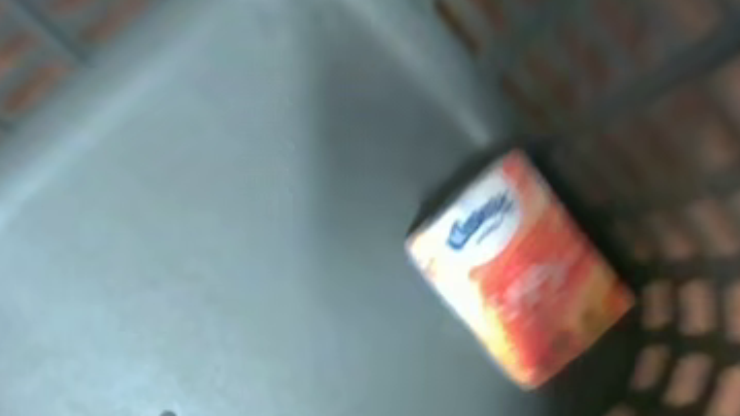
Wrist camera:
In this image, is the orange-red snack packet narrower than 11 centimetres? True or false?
true

